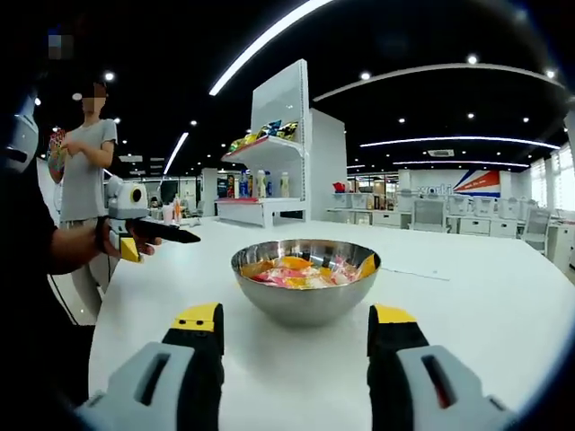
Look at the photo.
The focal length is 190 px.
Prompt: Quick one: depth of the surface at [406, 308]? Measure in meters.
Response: 0.23

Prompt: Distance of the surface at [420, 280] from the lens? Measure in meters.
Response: 0.32

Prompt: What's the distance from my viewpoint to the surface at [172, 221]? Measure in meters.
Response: 1.26

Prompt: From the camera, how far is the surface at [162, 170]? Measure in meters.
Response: 5.43

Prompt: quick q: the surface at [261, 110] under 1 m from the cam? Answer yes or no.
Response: no

